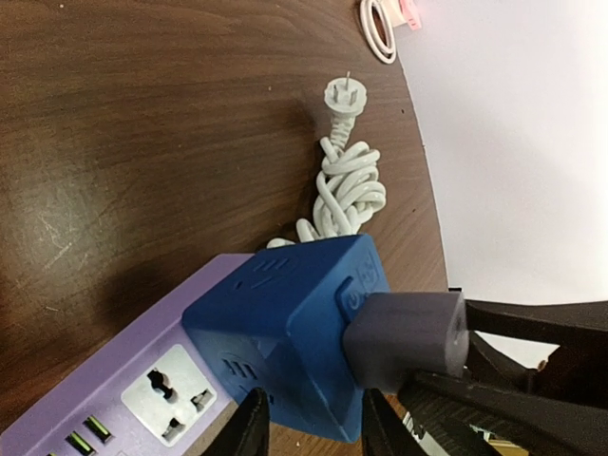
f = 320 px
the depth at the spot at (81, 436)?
Around 7.6cm.
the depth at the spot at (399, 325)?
Around 9.0cm.
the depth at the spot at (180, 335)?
Around 11.3cm.
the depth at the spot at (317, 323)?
Around 9.1cm.
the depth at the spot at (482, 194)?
Around 51.3cm.
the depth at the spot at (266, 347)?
Around 8.8cm.
